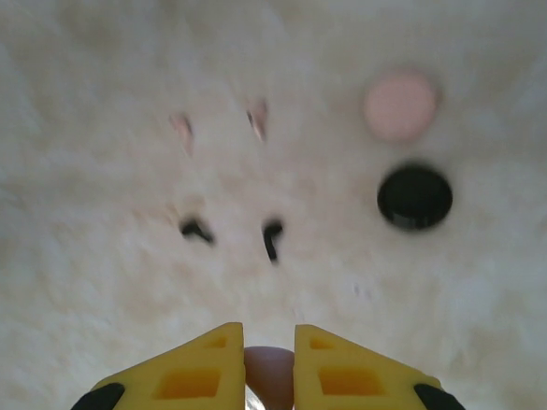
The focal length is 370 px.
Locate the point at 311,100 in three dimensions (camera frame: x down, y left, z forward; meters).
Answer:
(-0.085, -0.031, 0.299)

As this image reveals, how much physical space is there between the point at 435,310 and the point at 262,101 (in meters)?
0.210

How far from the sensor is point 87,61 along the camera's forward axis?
1.252 ft

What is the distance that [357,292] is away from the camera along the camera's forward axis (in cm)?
26.9

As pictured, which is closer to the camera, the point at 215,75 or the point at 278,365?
the point at 278,365

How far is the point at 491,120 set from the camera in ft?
0.843

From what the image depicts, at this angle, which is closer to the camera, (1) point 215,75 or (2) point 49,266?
(1) point 215,75

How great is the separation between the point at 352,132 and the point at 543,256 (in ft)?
0.499

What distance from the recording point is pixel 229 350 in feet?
0.252

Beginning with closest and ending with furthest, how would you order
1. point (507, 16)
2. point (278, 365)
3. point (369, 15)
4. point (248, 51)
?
point (278, 365) < point (507, 16) < point (369, 15) < point (248, 51)

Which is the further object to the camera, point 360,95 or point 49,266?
point 49,266

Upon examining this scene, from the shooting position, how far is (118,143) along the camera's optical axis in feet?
1.164

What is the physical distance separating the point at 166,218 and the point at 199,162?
58 millimetres

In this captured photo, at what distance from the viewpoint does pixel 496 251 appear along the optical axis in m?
0.246

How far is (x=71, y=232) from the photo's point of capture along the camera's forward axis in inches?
14.14

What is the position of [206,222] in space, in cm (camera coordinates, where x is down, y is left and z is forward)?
(1.5, 5.8, 31.5)

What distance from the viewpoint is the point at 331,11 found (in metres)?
0.304

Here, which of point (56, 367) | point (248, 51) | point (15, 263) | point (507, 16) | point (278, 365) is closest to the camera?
point (278, 365)

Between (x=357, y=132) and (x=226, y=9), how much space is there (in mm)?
172

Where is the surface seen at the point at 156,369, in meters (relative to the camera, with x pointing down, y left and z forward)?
(0.032, 0.023, 0.070)

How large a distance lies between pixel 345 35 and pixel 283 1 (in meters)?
0.067

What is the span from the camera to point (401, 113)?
0.258m

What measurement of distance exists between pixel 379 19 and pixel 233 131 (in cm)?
14.8
